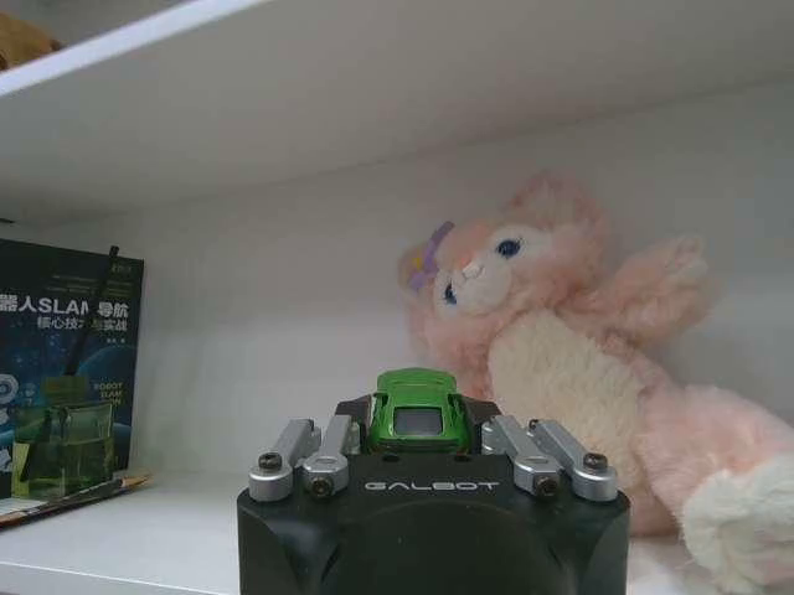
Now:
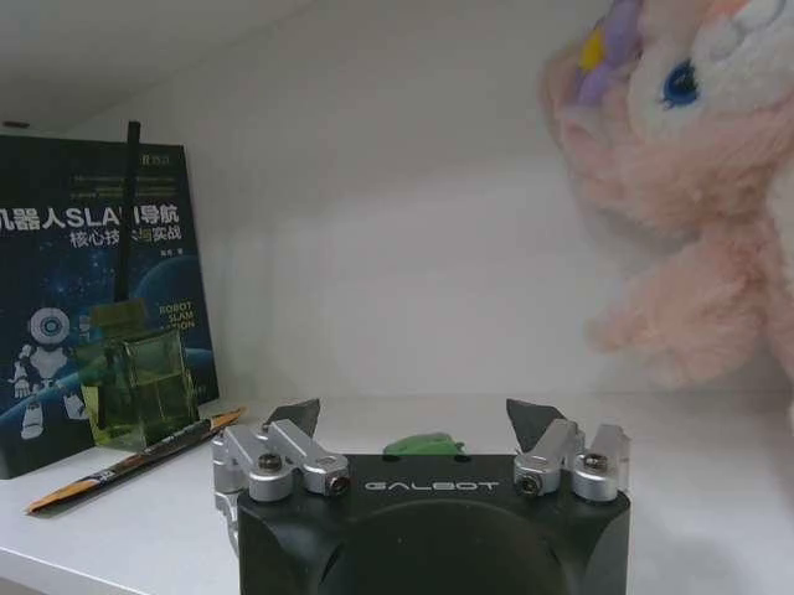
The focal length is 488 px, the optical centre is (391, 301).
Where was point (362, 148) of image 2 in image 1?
[280, 286]
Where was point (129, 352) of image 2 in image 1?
[69, 416]
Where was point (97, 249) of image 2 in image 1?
[56, 332]
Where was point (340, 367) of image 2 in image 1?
[237, 449]
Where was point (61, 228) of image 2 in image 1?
[32, 312]
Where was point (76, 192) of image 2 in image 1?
[51, 286]
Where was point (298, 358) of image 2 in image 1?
[204, 439]
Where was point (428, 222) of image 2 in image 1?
[318, 345]
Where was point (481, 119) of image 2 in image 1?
[361, 282]
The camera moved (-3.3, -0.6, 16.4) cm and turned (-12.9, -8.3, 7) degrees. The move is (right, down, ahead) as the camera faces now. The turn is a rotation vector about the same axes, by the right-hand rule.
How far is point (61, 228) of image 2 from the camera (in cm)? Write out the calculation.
In image 1: (32, 312)
Lens distortion: small
With the camera's turn undone = (32, 312) rotated by (12.9, 8.3, -7) degrees = (125, 241)
Disparity in x = 125 − 61 = 64 px
Pixels from centre = 125 − 391 = -266 px
Depth = (focal length × move right − pixels from centre × move ahead) ÷ disparity = (488 × (-3.3) − (-266) × 16.4) ÷ 64 = (-1610.4 − (-4362.4)) ÷ 64 = 2752 ÷ 64 = 43.0 cm
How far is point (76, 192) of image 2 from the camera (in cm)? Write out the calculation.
In image 1: (51, 286)
Lens distortion: small
With the camera's turn undone = (51, 286) rotated by (12.9, 8.3, -7) degrees = (135, 215)
Disparity in x = 135 − 76 = 59 px
Pixels from centre = 135 − 391 = -256 px
Depth = (focal length × move right − pixels from centre × move ahead) ÷ disparity = (488 × (-3.3) − (-256) × 16.4) ÷ 59 = (-1610.4 − (-4198.4)) ÷ 59 = 2588 ÷ 59 = 43.9 cm
